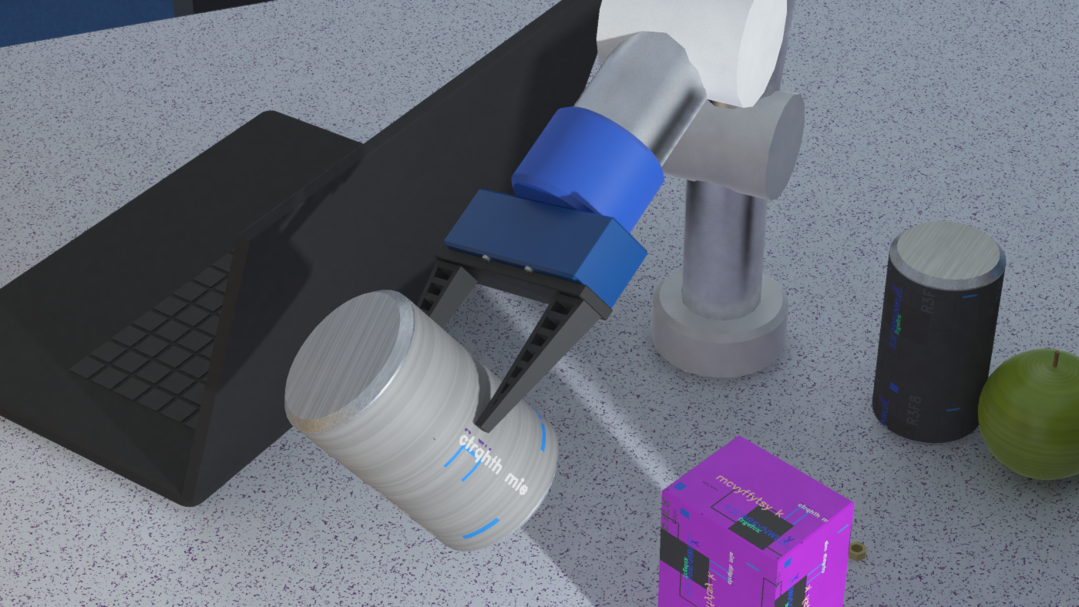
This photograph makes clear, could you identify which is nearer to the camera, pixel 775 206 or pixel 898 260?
pixel 898 260

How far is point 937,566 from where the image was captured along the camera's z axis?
114.5cm

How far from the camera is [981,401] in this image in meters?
1.19

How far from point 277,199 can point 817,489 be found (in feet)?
1.80

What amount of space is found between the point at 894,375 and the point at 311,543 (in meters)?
0.35

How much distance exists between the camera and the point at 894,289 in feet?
3.87

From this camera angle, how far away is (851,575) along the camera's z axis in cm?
114.0

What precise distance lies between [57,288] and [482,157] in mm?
306

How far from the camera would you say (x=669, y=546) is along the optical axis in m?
1.02

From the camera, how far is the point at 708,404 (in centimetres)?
126.0

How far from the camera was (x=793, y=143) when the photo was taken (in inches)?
48.03

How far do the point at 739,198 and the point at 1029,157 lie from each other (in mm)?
354

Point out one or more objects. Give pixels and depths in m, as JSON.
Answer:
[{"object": "laptop", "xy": [343, 236], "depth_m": 1.128}]

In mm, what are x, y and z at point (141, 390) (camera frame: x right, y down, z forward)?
(-242, 53, 1255)

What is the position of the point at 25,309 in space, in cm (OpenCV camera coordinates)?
(-33.0, 0.4, 132.4)

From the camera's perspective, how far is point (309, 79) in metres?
1.58

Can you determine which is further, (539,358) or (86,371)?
(86,371)

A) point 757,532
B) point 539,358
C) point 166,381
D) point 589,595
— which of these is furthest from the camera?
point 166,381
